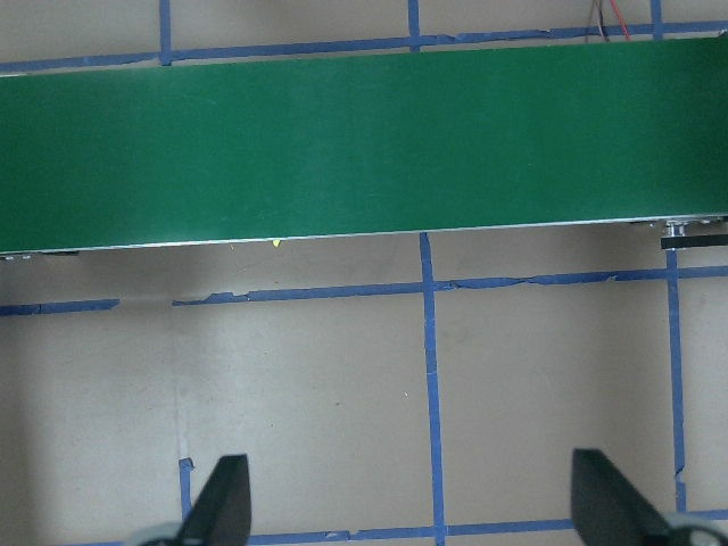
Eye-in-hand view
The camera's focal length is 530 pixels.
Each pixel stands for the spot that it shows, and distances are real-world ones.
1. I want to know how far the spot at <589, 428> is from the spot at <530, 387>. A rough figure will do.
Best guess: 0.07 metres.
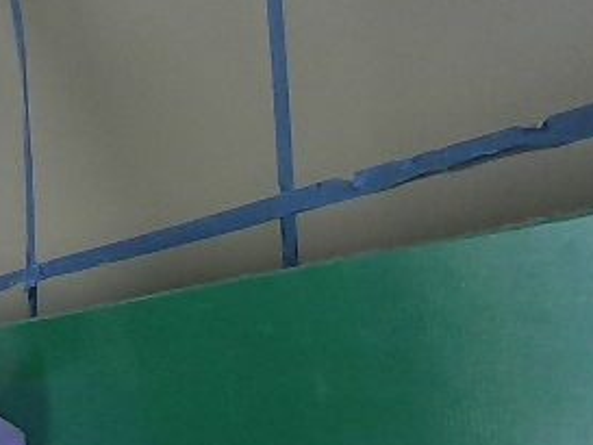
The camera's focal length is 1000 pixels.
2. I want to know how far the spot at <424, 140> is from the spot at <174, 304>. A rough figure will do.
Best guess: 0.10 metres.
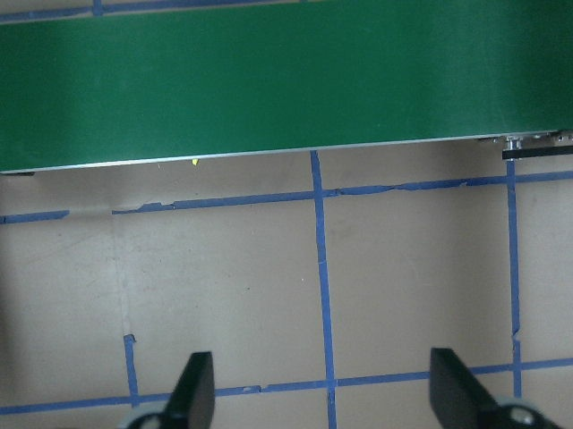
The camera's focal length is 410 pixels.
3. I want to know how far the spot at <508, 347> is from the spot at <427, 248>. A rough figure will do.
Best guess: 0.17 metres.
